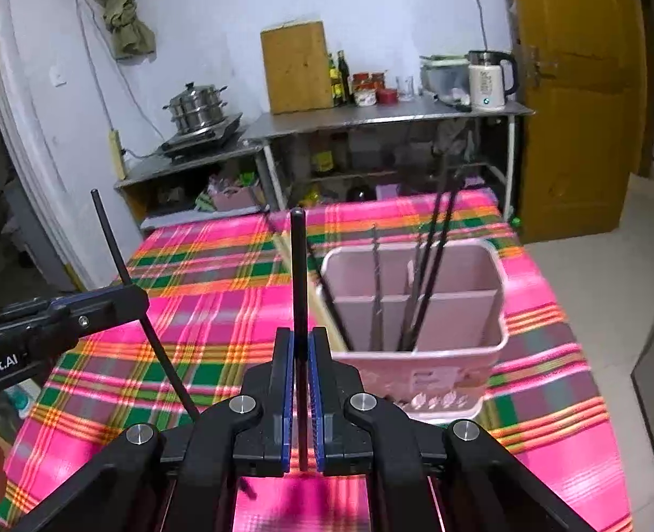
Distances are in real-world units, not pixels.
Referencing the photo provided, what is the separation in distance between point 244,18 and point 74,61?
848 mm

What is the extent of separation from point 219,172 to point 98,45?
37.11 inches

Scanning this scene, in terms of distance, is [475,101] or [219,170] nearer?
[475,101]

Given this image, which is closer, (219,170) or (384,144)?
(219,170)

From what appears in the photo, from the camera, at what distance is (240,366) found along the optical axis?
38.1 centimetres

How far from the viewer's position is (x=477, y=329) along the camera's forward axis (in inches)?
10.65

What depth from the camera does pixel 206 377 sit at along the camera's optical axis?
374mm

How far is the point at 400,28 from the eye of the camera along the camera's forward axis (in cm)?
126.9

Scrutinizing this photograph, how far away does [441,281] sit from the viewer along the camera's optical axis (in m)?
0.300

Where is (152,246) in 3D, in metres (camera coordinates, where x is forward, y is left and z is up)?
(0.676, 0.393, 0.043)

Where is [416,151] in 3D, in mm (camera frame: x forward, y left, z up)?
(1512, -445, 555)

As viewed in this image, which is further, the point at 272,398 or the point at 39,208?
the point at 39,208

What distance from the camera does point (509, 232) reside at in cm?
50.2

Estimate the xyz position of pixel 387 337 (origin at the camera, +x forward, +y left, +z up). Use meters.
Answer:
(0.287, -0.054, -0.063)

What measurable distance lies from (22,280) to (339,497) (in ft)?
10.364

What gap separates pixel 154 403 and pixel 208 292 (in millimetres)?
207

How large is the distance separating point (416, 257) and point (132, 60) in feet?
6.242

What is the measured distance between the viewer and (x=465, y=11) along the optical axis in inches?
46.07

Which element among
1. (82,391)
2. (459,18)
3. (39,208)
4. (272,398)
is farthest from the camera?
(459,18)

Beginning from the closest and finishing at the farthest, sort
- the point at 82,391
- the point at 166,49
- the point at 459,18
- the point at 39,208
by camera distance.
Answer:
1. the point at 82,391
2. the point at 39,208
3. the point at 459,18
4. the point at 166,49

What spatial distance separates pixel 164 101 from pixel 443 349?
6.097 feet

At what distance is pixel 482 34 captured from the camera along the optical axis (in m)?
1.237

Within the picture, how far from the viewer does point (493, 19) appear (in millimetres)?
1171
